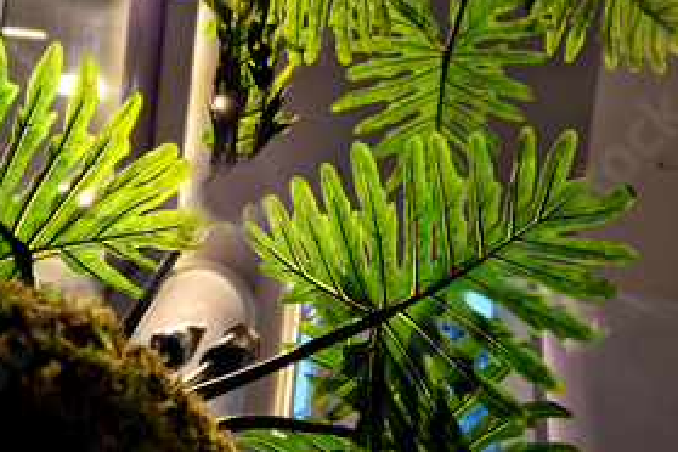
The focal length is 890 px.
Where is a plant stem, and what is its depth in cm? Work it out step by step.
Location: (292, 356)
Edges: (200, 394), (409, 300)
Apparent span = sqrt((409 - 200)**2 + (394 - 300)**2) = 229 px
True span ~ 16.0 cm
Depth = focal length * true span / apparent span = 890 * 16.0 / 229 = 62.2 cm
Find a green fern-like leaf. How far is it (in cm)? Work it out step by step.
Location: (436, 280)
Edges: (319, 363), (620, 188)
Apparent span = sqrt((620 - 319)**2 + (363 - 188)**2) = 348 px
True span ~ 26.7 cm
Depth = focal length * true span / apparent span = 890 * 26.7 / 348 = 68.3 cm
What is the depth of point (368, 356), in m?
0.664
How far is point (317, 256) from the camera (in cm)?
70.9
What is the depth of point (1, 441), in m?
0.428
